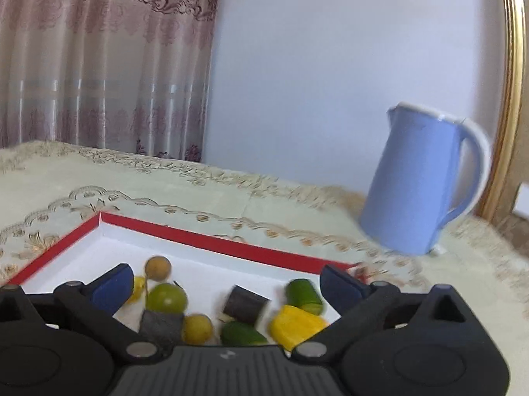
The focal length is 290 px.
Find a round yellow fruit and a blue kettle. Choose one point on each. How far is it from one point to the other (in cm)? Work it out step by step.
Round yellow fruit: pixel (158, 266), depth ≈ 27.7 cm
Blue kettle: pixel (405, 215), depth ≈ 39.6 cm
Offset across the image ≈ 35.2 cm
Depth offset = 39.6 − 27.7 = 11.9 cm
Straight-line distance = √(offset across the image² + depth offset²) = √(35.2² + 11.9²) = 37.2 cm
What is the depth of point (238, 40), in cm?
120.5
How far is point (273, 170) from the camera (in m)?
1.290
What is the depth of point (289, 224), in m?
0.454
